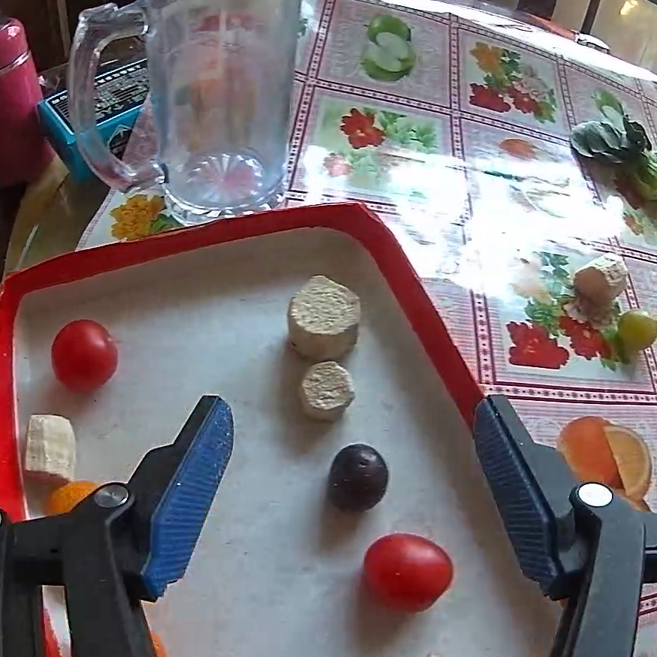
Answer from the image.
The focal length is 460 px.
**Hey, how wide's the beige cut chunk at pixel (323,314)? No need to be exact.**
About 3cm

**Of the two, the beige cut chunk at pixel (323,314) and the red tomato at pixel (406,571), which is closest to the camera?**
The red tomato

